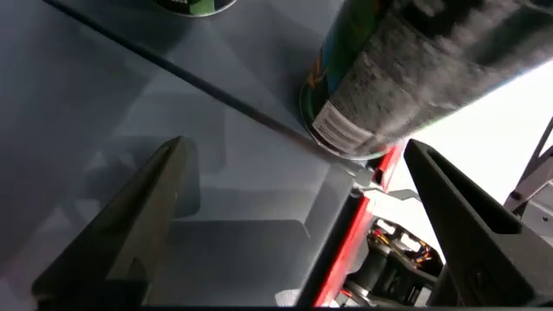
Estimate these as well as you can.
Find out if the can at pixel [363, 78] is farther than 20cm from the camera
No

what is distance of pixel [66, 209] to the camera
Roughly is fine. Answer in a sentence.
It's about 15cm away.

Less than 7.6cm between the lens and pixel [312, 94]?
No

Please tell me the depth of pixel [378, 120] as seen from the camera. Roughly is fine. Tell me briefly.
Roughly 12cm from the viewpoint.

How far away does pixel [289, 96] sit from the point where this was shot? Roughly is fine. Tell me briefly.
18cm or so.

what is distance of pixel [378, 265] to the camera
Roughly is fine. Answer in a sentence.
Pixel [378, 265] sits about 91cm away.

